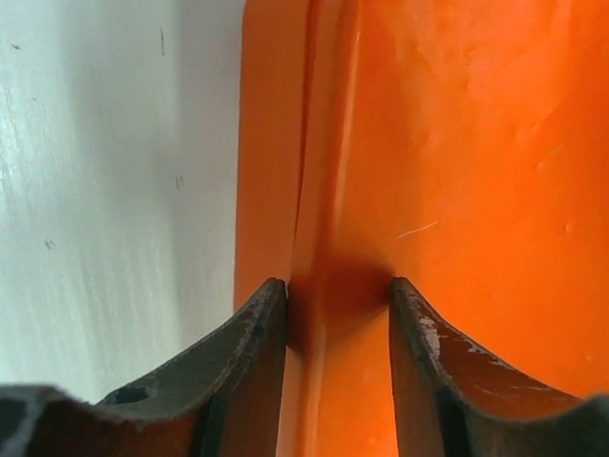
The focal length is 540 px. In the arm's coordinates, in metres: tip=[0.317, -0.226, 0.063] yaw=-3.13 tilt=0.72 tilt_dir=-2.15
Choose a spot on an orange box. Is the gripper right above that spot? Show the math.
Orange box: at (504, 103)
Where the gripper would land: (336, 286)
Gap right in the image ~ 0.044 m
Gap up in the image ~ 0.049 m
Image right, in the arm's axes = (cos(yaw), sin(yaw)) = (cos(-3.13), sin(-3.13)) = (-1.000, -0.012)
Image up, in the arm's axes = (-sin(yaw), cos(yaw)) = (0.012, -1.000)
Move = gap right * image right + gap up * image up = 0.044 * (-1.000, -0.012) + 0.049 * (0.012, -1.000) = (-0.043, -0.050) m
New position = tip + move = (0.317, -0.226) + (-0.043, -0.050) = (0.274, -0.276) m
Distance to move = sqrt((-0.043)**2 + (-0.050)**2) = 0.066 m
Lined up (within 0.02 m)? 0.066 >= 0.02, so no
